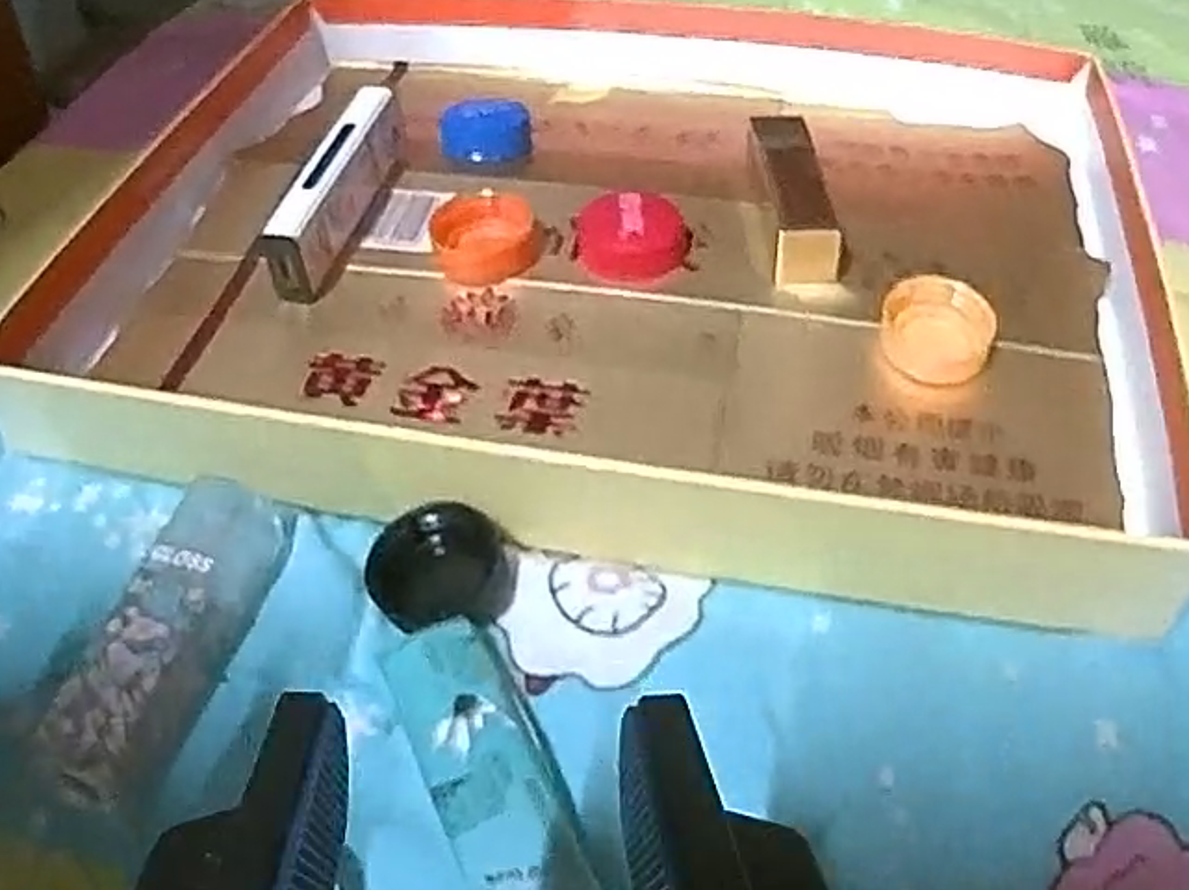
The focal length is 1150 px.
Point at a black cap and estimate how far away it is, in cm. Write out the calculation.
Position in the image: (444, 562)
Opposite edges: (363, 574), (510, 555)
Size in pixels = √((510 − 363)² + (574 − 555)²) = 148 px
True size ≈ 3.2 cm
Depth = focal length × true size / size in pixels = 1150 × 3.2 / 148 = 24.9 cm
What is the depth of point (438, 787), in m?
0.208
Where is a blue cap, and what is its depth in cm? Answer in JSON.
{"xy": [486, 127], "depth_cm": 36.5}
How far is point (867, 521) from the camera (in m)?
0.218
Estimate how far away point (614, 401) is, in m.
0.287
